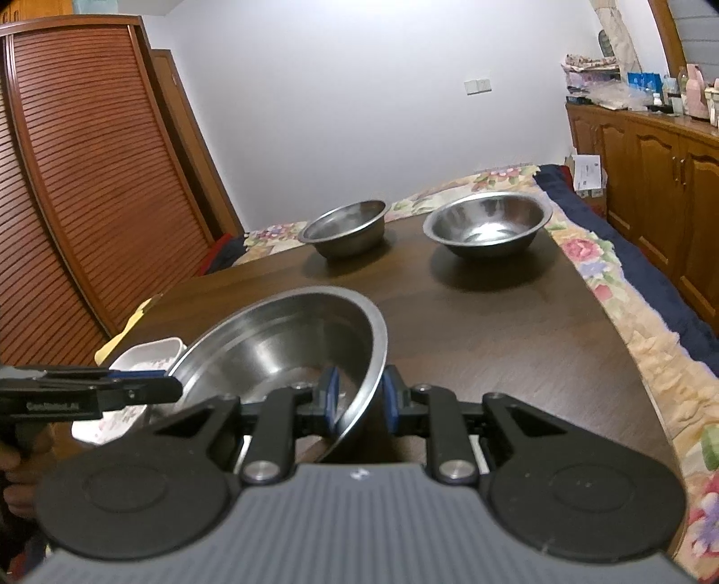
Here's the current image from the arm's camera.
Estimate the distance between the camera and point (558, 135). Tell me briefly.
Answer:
Roughly 1.76 meters.
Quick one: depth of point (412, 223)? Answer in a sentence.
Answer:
It's 0.45 meters away.
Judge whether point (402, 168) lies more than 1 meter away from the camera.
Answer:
Yep
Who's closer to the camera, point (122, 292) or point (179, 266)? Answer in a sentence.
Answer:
Point (122, 292) is closest.
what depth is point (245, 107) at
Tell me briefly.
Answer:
Maybe 1.99 meters.
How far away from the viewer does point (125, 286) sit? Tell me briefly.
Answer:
About 0.96 meters.
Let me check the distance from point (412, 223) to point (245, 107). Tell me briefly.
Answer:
Somewhere around 2.16 meters.
